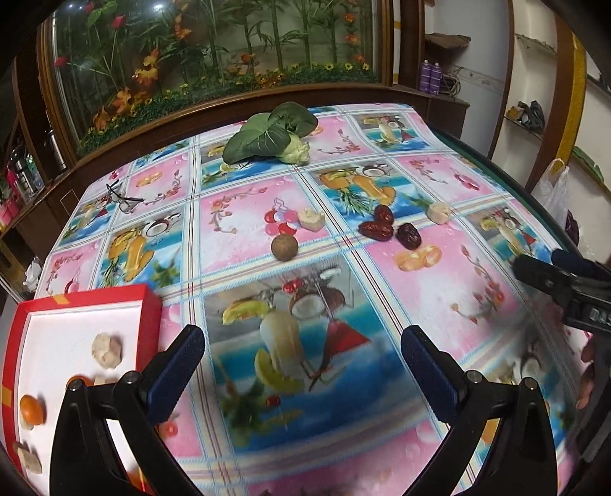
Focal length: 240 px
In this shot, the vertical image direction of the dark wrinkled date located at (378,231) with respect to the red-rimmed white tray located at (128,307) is up.
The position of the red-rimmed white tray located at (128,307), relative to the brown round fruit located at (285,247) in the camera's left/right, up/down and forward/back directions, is 14 cm to the left, 5 cm down and 2 cm back.
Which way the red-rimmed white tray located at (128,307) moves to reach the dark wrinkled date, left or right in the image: right.
